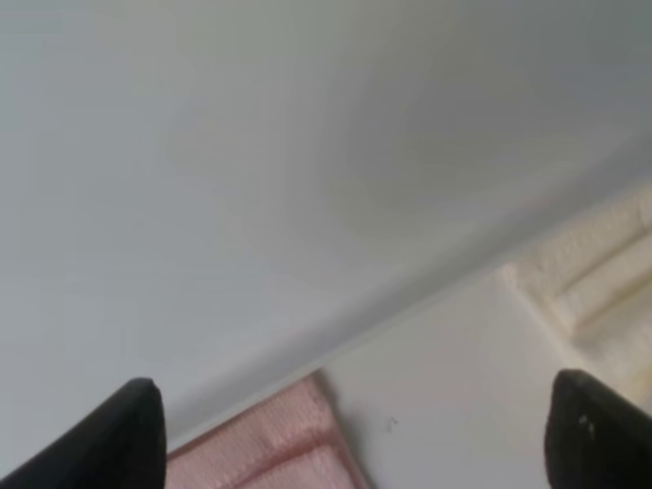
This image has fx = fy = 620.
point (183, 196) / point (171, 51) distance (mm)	39
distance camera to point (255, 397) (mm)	185
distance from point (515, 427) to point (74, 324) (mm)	135
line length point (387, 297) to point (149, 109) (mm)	85
